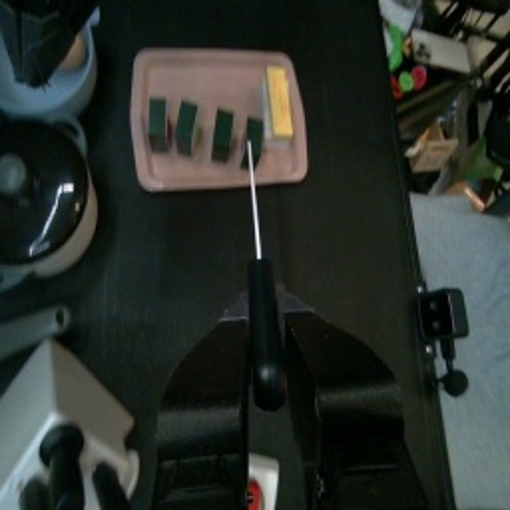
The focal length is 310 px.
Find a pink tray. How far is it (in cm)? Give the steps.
Position in the image: (202, 176)
Edges: (130, 119), (303, 119)
Apparent span = 303 - 130 = 173 px
Actual span ≈ 22.9 cm
Distance = focal length × actual span / apparent span = 310 × 22.9 / 173 = 41.0 cm
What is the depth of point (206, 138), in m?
0.41
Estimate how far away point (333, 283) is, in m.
0.40
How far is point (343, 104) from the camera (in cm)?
46.1
